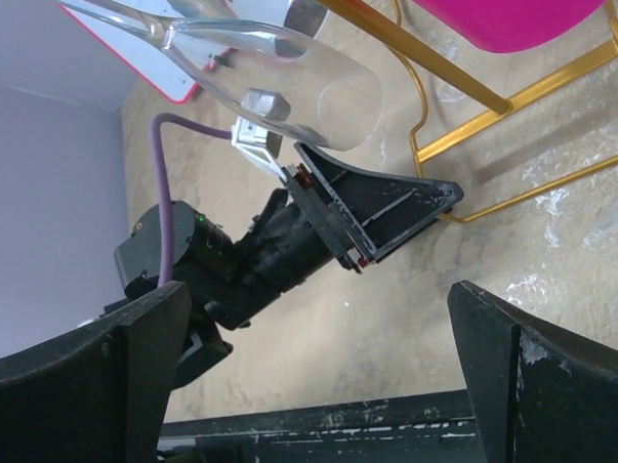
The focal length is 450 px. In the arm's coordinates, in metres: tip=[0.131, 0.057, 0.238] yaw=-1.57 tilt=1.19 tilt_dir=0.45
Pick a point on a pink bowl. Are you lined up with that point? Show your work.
Pink bowl: at (508, 22)
Spot straight below the gripper: (569, 288)
Gap right in the picture: about 0.047 m (measured in the arm's xy plane; from this camera angle, the point appears left of the landing spot)
Gap up in the picture: about 0.094 m
Picture right, in the arm's axes = (cos(yaw), sin(yaw)) = (cos(-1.57), sin(-1.57)) = (0.001, -1.000)
Picture up, in the arm's axes = (-sin(yaw), cos(yaw)) = (1.000, 0.001)
Move = gap right * picture right + gap up * picture up = 0.047 * (0.001, -1.000) + 0.094 * (1.000, 0.001) = (0.094, -0.047) m
Target = tip + move = (0.131, 0.057) + (0.094, -0.047) = (0.225, 0.010) m
Distance to move = sqrt(0.094^2 + (-0.047)^2) = 0.105 m
Lined up (within 0.02 m)? 0.105 >= 0.02, so no
